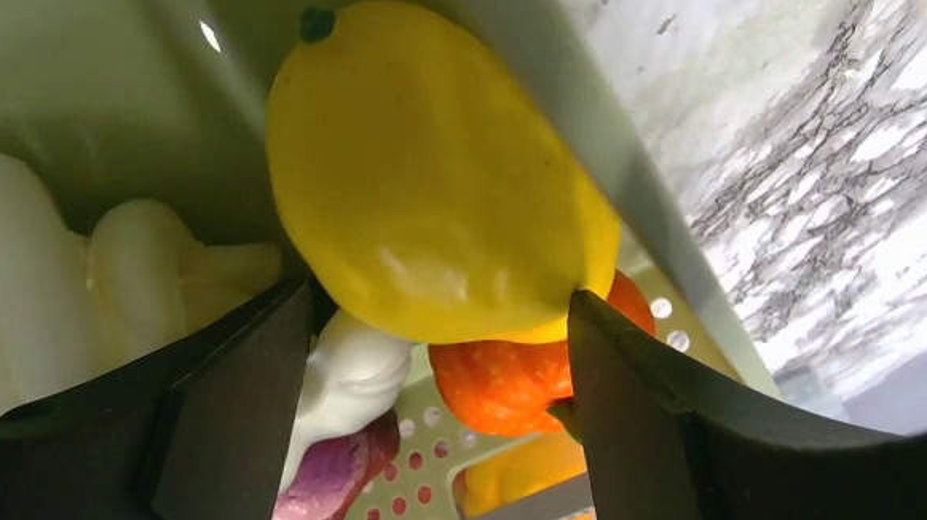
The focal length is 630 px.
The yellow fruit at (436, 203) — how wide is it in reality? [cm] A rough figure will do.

Roughly 6 cm

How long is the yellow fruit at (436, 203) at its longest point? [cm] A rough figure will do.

Roughly 9 cm

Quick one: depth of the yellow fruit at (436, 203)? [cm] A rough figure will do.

Roughly 12 cm

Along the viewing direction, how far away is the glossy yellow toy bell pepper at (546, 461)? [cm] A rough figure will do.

Roughly 35 cm

